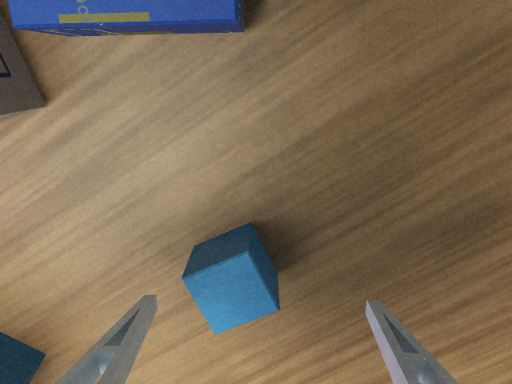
You point straight at the block near (232,279) after moving 0.010 meters left and 0.008 meters up.
You point straight at pixel (322,158) after moving 0.022 meters right and 0.044 meters up.
You point straight at pixel (477,147) after moving 0.077 meters right and 0.049 meters up.
Seen from the wrist camera, pixel (114,273) is offset from the fingertips by 0.061 meters left.
For the fingertips to be even with pixel (477,147), the arm must advance 0.026 meters.
